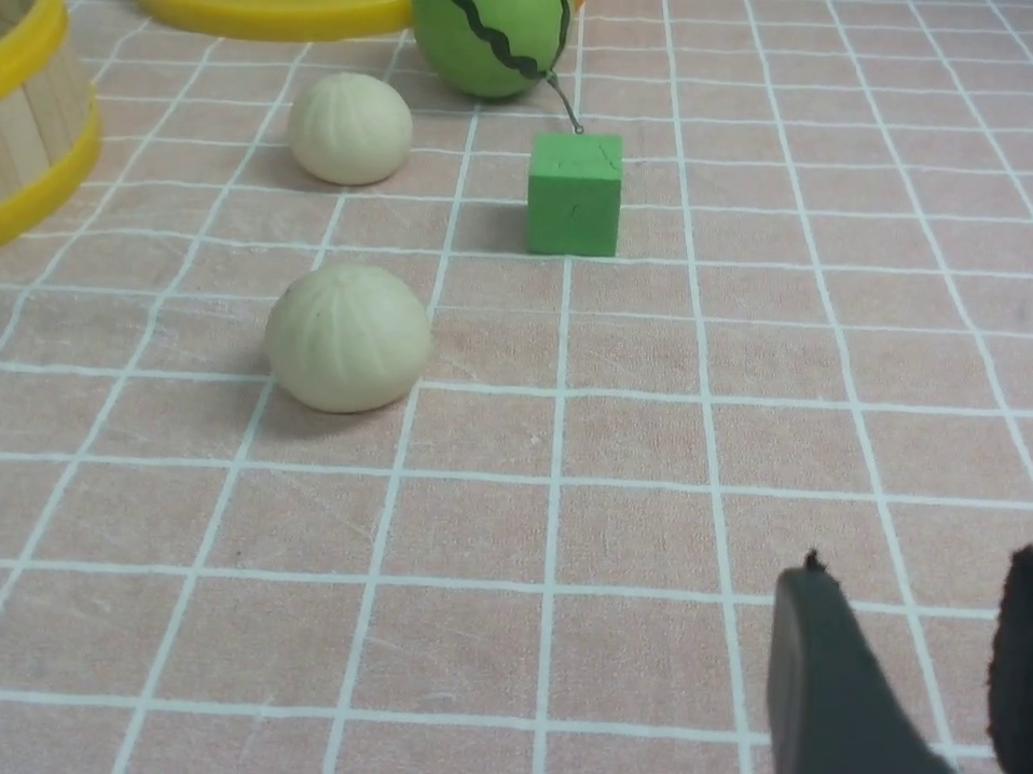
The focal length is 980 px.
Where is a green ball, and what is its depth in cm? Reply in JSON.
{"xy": [490, 39], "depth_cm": 44.9}
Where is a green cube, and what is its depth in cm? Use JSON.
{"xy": [576, 161], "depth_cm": 38.4}
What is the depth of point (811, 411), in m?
0.33
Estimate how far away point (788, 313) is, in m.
0.37
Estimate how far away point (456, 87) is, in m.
0.51
